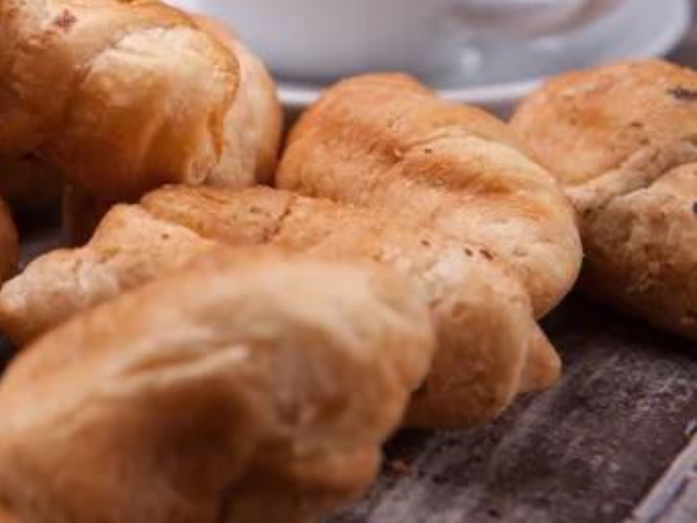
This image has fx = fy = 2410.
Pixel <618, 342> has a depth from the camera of 40.0 centimetres.
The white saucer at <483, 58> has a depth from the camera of 51.8 centimetres.
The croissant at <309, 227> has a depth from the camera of 37.6 centimetres.
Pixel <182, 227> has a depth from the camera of 37.7 centimetres.
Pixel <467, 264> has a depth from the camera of 36.3 centimetres.
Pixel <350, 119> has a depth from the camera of 41.0 centimetres.
